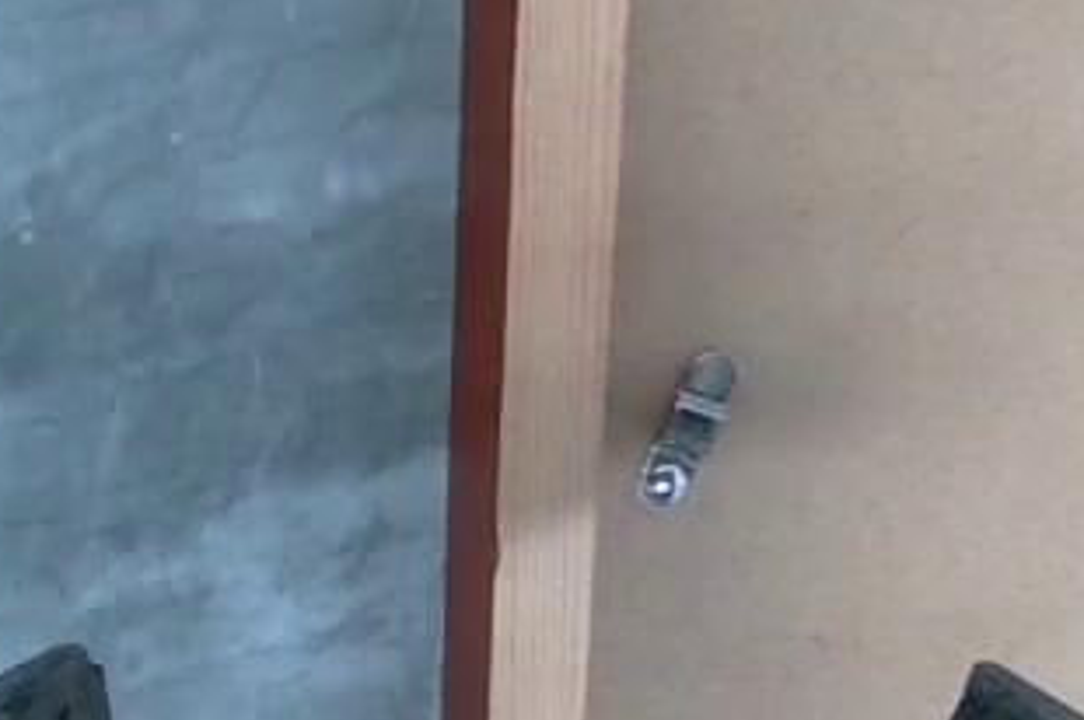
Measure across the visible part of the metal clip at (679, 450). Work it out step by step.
Physical span ≈ 2.3 cm
Endpoints: (652, 508), (724, 357)
Apparent span = √((724 - 652)² + (508 - 357)²) = 167 px
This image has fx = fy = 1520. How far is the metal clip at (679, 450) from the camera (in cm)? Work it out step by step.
Depth = focal length · physical span / apparent span = 1520 · 2.3 / 167 = 20.9 cm
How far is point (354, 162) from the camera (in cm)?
18.9
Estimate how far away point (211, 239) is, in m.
0.185
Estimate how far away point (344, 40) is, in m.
0.184
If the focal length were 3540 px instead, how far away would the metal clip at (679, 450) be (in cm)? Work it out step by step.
Depth = focal length · physical span / apparent span = 3540 · 2.3 / 167 = 48.8 cm
